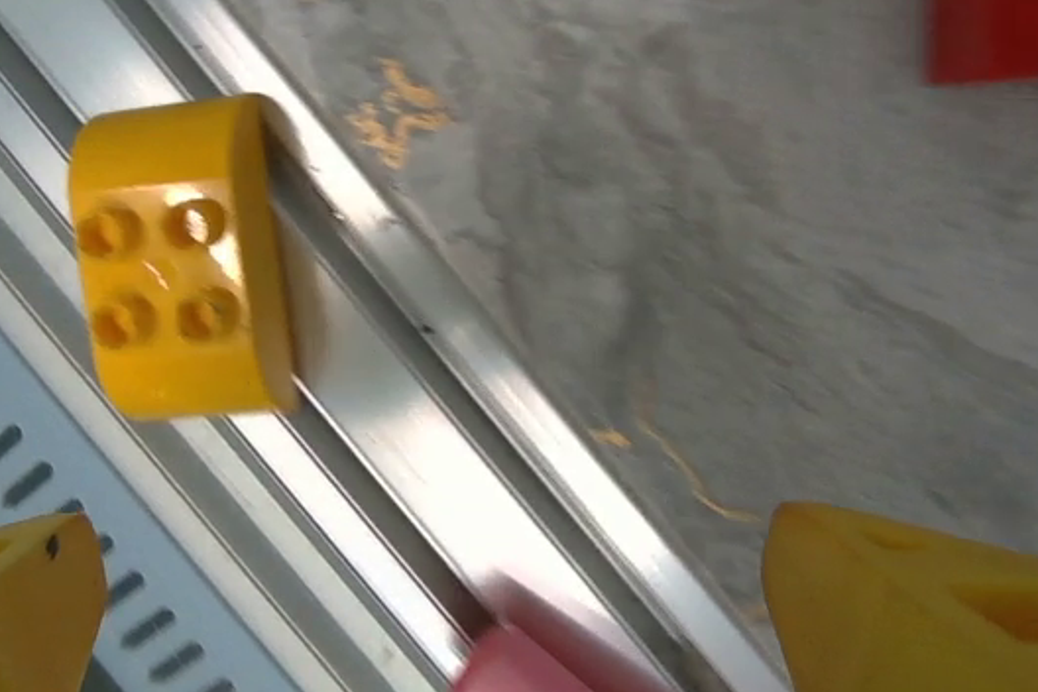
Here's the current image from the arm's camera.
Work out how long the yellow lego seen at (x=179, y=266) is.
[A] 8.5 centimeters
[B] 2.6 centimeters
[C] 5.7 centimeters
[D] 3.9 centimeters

C

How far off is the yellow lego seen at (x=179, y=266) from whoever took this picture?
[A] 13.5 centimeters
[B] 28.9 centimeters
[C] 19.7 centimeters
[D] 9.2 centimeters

A

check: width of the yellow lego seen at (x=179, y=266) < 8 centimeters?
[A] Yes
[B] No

A

